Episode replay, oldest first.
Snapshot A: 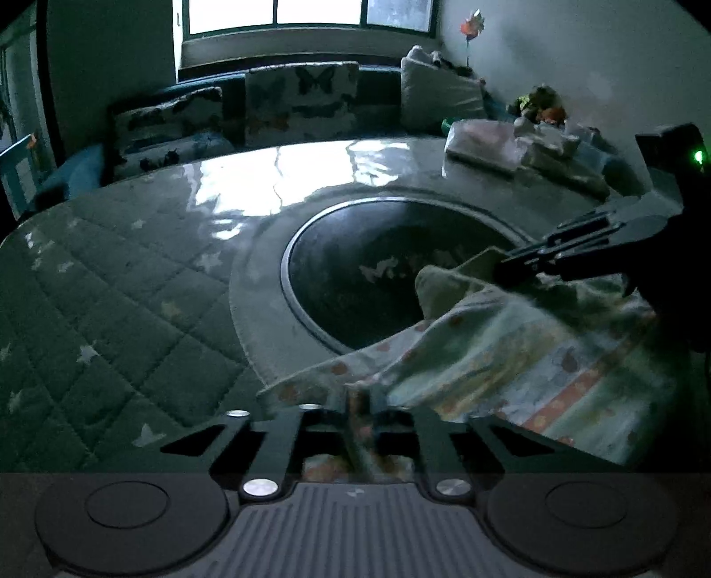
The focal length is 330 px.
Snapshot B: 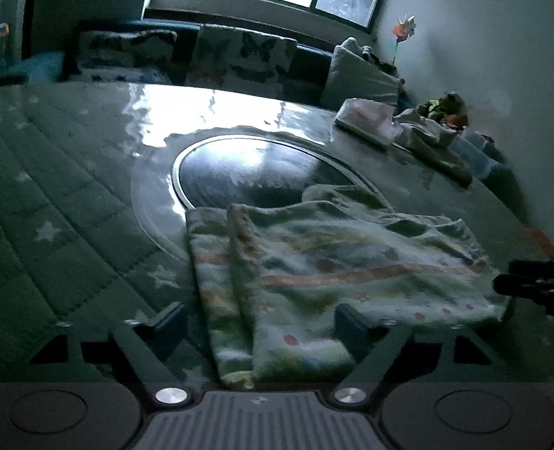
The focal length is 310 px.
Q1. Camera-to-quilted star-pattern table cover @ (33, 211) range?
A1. Approximately 20.6 cm

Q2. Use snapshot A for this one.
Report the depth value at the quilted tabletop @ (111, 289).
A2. Approximately 23.5 cm

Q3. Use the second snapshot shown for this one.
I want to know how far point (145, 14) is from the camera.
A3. Approximately 159.8 cm

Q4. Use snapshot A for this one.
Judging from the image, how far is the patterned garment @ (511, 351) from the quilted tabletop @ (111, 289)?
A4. Approximately 31.6 cm

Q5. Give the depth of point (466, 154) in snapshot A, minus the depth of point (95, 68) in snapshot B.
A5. -81.4 cm

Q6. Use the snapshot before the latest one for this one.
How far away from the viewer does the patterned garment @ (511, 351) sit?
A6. Approximately 17.6 cm

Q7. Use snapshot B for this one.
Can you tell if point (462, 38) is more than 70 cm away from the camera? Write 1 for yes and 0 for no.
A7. 1

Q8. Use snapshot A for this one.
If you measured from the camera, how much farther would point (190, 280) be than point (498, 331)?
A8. Approximately 6.3 cm

